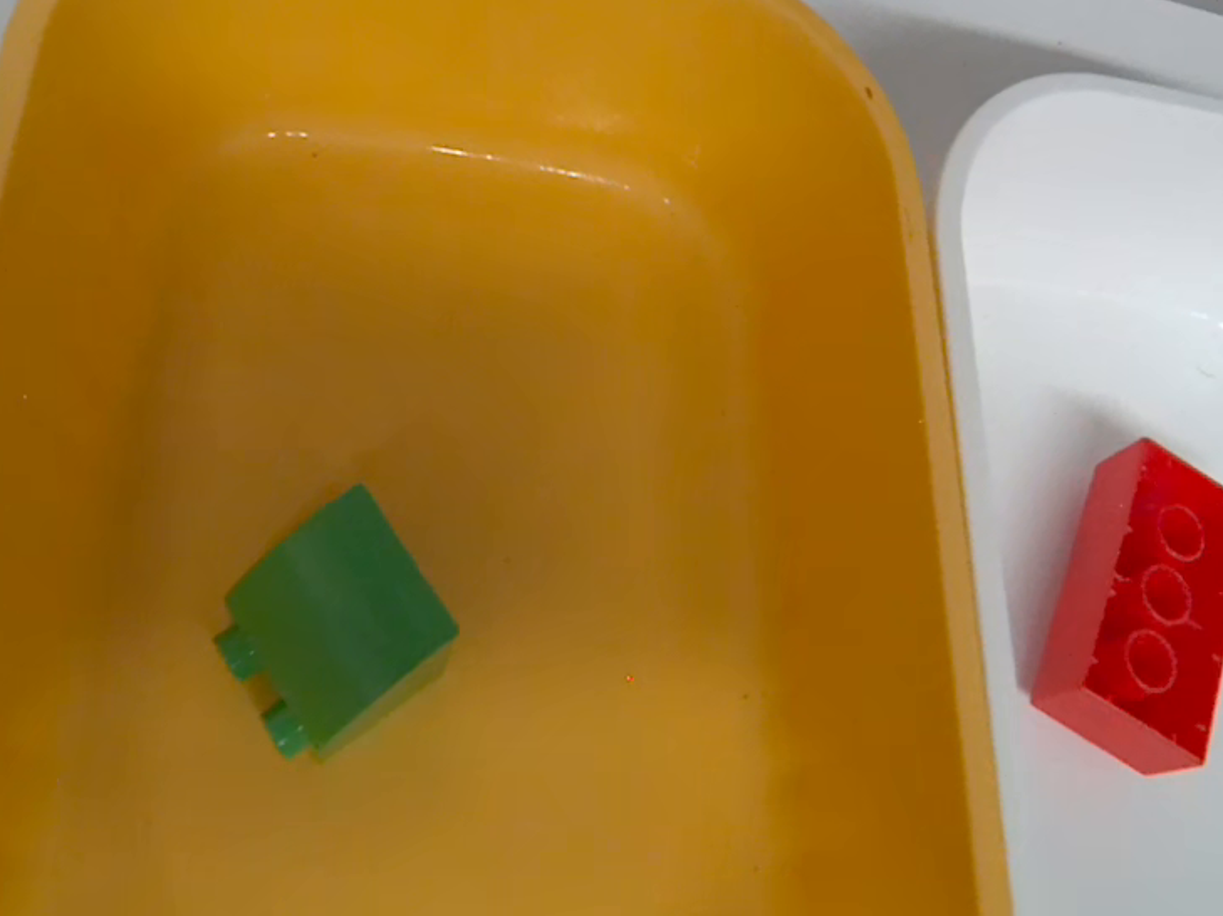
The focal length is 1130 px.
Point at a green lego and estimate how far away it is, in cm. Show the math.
Pixel: (339, 628)
Opposite edges: (250, 680), (418, 570)
Apparent span = √((418 − 250)² + (680 − 570)²) = 201 px
True span ≈ 3.7 cm
Distance = focal length × true span / apparent span = 1130 × 3.7 / 201 = 20.8 cm
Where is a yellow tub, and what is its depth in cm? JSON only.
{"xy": [440, 195], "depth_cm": 26.3}
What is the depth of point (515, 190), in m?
0.268
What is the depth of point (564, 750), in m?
0.227
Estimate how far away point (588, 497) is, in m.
0.248
